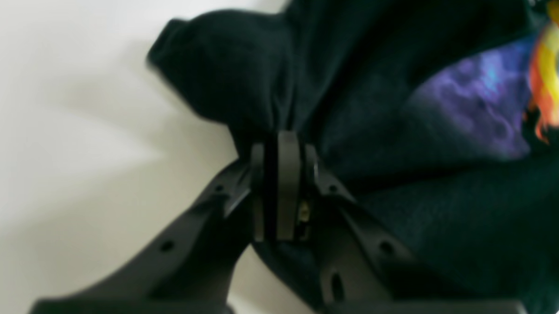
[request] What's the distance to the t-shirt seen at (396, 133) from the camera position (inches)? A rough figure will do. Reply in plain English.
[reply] The estimated depth of the t-shirt seen at (396, 133) from the camera is 6 in.
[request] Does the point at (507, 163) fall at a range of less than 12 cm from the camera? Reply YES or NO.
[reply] NO
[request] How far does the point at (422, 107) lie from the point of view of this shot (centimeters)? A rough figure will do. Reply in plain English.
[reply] In this image, the depth of the point at (422, 107) is roughly 15 cm.
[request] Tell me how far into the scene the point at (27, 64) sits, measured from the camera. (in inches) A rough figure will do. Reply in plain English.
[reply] The camera is separated from the point at (27, 64) by 5 in.
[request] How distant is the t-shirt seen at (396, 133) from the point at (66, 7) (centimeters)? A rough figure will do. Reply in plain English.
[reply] Taking depth into account, the point at (66, 7) and the t-shirt seen at (396, 133) are 19 cm apart.
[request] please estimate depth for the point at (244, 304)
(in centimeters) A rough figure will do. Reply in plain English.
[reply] The camera is separated from the point at (244, 304) by 13 cm.
